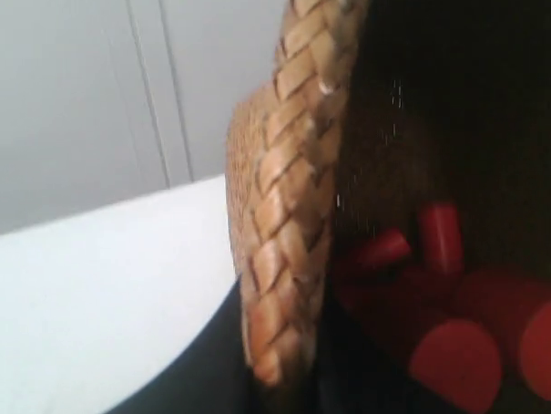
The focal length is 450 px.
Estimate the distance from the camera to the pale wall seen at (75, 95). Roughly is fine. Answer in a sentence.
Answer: The pale wall seen at (75, 95) lies at roughly 60 cm from the camera.
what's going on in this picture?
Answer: a close-up of a braided tan rim or handle, with some red cylinder-shaped things in a dark area behind it and a pale surface off to the left.
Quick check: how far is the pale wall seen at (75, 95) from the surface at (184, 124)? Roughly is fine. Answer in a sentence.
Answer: From the pale wall seen at (75, 95) to the surface at (184, 124) it is 16 cm.
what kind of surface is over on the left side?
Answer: it's a plain white surface, with a pale grey panel or wall behind it.
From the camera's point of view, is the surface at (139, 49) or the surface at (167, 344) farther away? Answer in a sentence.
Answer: Of the surface at (167, 344) and the surface at (139, 49), the camera is farther from the surface at (139, 49).
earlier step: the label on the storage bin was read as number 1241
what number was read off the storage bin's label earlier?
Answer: number 1241
